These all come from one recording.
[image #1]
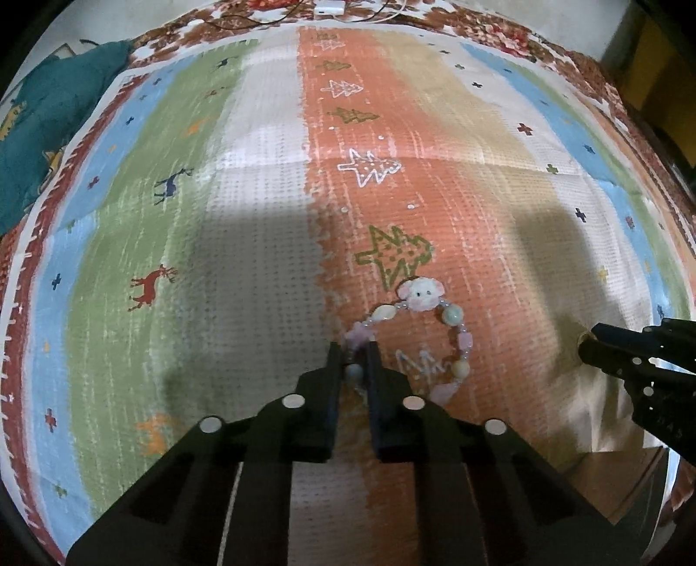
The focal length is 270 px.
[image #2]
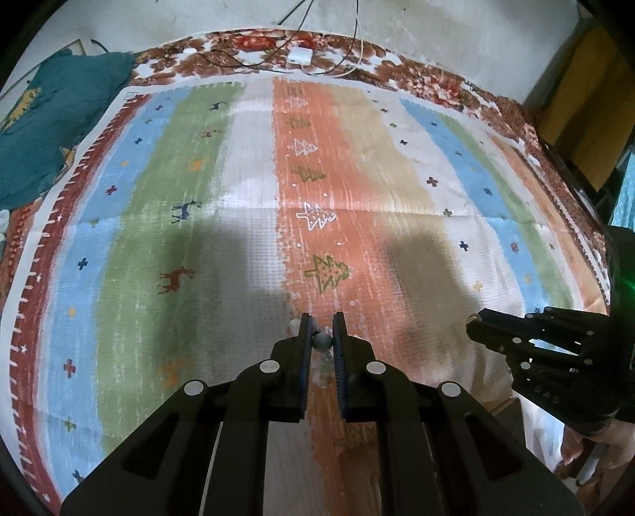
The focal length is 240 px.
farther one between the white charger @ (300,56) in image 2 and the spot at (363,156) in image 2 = the white charger @ (300,56) in image 2
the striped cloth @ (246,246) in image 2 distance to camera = 8.8 in
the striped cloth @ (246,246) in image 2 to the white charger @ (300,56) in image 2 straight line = 26.0 in
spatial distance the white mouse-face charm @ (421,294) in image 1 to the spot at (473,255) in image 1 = 1.7 in
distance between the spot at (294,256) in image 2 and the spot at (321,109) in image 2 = 12.6 in
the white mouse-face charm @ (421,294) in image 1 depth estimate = 5.2 in
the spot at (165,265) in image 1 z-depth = 5.0 in
